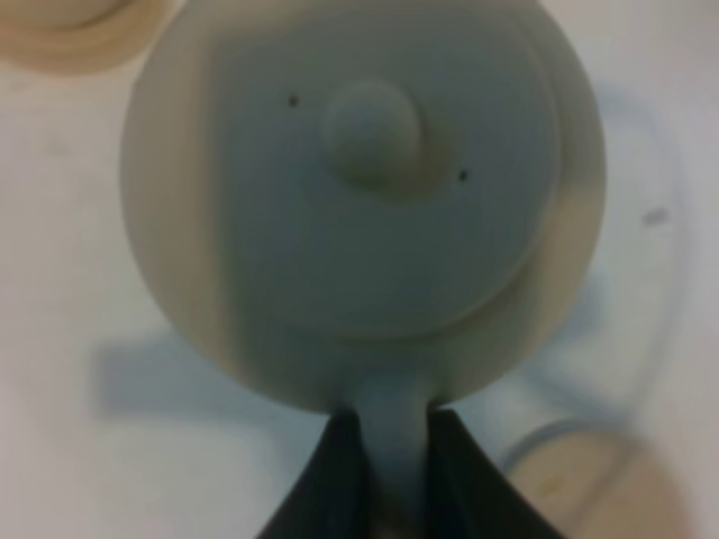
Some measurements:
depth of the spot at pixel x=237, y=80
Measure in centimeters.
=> About 15 cm from the camera.
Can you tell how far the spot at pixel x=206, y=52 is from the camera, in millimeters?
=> The camera is 157 mm from the spot at pixel x=206, y=52.
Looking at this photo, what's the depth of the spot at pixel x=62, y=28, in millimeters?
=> Its depth is about 207 mm.
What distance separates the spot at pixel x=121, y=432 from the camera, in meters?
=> 0.22 m from the camera.
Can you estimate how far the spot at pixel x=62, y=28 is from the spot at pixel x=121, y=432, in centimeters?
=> Just about 13 cm.
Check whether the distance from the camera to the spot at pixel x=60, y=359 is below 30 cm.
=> yep
